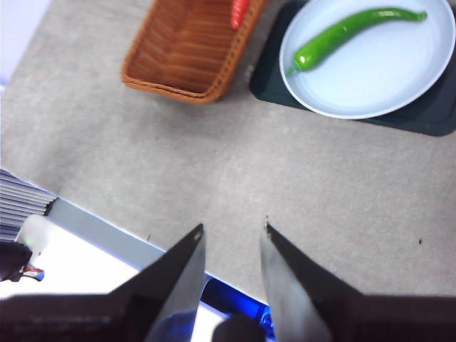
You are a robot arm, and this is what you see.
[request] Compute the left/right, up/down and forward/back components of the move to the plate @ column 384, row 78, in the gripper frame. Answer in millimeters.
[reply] 183 mm right, 33 mm up, 303 mm forward
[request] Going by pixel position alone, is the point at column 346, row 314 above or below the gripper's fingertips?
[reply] below
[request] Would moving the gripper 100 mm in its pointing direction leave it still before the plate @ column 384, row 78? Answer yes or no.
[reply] yes
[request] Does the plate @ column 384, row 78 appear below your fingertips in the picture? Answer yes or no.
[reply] no
